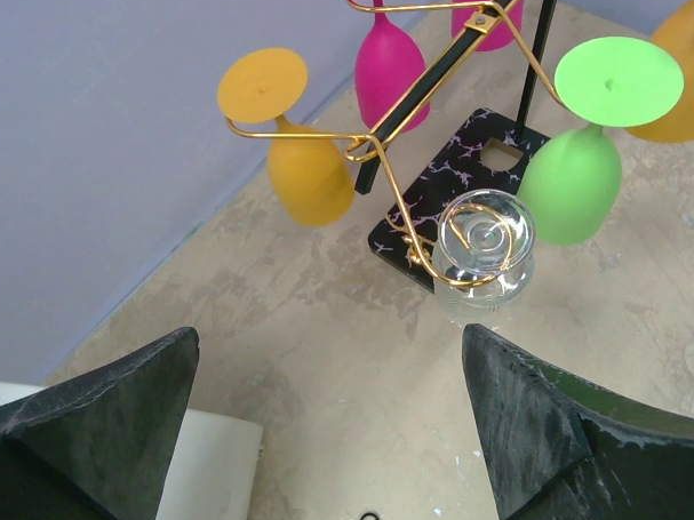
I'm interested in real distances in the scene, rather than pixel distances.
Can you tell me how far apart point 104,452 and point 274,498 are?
1.499 ft

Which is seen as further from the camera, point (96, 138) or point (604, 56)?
point (96, 138)

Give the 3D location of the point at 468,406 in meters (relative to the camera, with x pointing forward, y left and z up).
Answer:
(0.490, -0.135, -0.162)

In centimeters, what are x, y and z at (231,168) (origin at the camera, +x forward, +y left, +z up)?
(66.1, 17.1, 13.5)

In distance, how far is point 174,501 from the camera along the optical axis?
31.5 cm

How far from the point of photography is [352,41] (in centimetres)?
70.1

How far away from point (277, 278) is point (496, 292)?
372 millimetres

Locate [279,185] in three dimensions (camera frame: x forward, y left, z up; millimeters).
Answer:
(432, 65, 72)

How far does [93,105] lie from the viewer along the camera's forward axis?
469 mm

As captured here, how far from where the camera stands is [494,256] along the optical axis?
261mm

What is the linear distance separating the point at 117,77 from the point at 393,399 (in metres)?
0.464

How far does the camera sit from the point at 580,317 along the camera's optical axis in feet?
1.651

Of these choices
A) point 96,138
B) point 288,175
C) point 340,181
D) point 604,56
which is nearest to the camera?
point 604,56

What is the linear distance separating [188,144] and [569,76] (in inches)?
18.19

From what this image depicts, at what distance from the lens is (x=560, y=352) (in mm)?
493

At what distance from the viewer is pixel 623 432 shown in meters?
0.062

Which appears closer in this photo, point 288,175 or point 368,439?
point 288,175

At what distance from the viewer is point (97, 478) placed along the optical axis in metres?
0.089

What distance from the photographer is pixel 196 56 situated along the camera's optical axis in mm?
524

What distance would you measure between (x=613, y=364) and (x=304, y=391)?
348 mm

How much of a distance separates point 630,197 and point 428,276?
276 millimetres

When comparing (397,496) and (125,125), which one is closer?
(397,496)

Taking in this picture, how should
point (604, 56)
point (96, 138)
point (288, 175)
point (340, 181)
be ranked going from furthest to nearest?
point (96, 138) → point (340, 181) → point (288, 175) → point (604, 56)
